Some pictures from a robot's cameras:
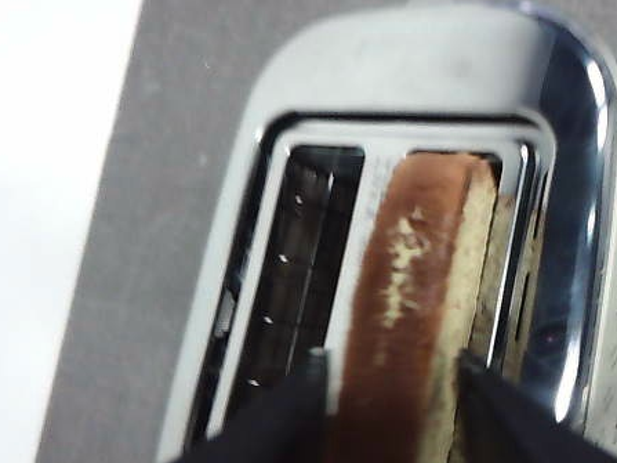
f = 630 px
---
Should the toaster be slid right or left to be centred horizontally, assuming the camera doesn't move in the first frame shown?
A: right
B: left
B
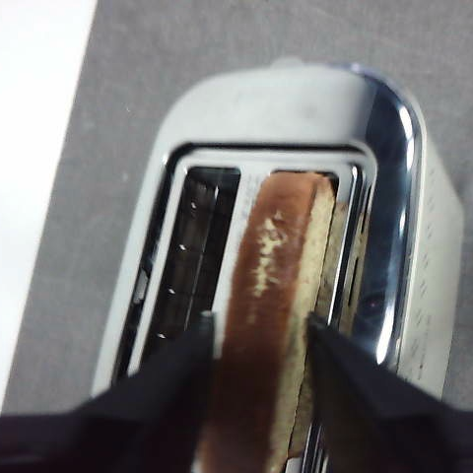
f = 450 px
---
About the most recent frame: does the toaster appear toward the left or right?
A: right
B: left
A
